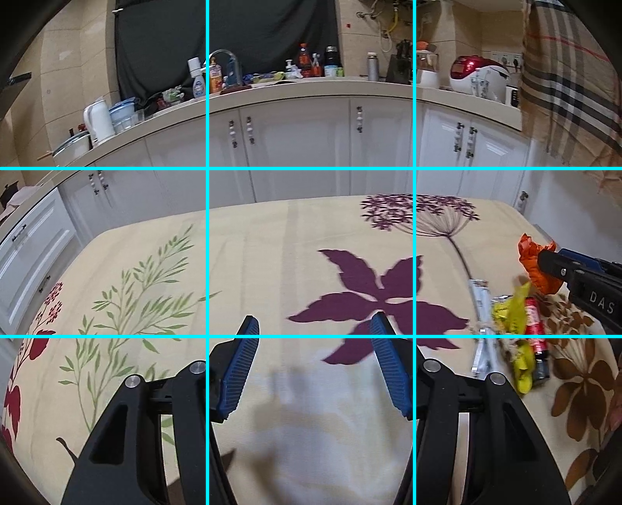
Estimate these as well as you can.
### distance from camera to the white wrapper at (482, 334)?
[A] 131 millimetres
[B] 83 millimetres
A

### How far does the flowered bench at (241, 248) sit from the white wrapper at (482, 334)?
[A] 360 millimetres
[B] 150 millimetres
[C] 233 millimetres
C

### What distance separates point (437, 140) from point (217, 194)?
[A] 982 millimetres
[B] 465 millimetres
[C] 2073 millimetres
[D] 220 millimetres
A

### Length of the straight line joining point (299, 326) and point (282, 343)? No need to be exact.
18 millimetres.

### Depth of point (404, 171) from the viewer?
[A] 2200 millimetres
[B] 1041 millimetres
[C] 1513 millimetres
B

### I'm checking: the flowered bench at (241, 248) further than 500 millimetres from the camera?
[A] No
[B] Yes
A

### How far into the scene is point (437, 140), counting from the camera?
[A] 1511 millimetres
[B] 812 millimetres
B

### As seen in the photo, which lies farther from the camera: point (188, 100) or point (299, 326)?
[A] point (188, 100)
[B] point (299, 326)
A

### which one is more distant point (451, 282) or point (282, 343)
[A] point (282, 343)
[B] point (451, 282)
B

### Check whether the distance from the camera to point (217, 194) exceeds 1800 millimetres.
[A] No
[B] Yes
A

